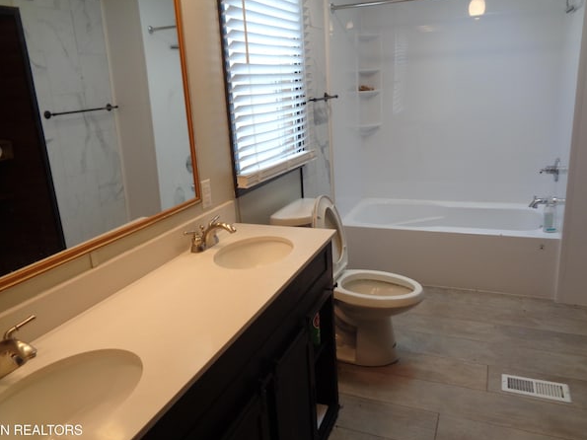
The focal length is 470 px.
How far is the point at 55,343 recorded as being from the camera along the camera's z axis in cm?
121

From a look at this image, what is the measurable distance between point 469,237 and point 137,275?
7.81 feet

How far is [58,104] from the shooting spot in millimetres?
1308

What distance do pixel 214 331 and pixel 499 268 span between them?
101 inches

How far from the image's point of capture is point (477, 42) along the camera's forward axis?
3.74 m

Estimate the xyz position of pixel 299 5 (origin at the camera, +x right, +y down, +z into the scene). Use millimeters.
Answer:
(34, -1216, 2679)

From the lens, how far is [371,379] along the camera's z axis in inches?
95.6

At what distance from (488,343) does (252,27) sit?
210cm

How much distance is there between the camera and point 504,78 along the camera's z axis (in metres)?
3.72

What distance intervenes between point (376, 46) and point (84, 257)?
11.0 feet

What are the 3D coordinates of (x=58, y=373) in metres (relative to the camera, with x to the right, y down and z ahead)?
(-0.55, 0.36, 1.12)

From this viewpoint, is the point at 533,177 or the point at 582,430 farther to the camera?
the point at 533,177

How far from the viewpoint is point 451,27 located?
3.79m

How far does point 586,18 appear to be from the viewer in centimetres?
265

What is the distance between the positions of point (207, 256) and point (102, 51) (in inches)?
30.6

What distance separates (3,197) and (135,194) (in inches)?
18.2

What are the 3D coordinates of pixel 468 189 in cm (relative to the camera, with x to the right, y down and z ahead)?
(150, -26, 405)

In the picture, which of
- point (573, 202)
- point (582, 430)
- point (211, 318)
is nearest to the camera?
point (211, 318)

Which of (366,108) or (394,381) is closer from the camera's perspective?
(394,381)

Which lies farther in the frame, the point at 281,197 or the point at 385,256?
the point at 385,256

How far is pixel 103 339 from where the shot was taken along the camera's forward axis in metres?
1.20

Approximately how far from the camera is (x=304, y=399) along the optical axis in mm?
1694

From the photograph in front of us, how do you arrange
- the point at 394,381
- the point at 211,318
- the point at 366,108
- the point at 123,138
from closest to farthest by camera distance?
the point at 211,318, the point at 123,138, the point at 394,381, the point at 366,108
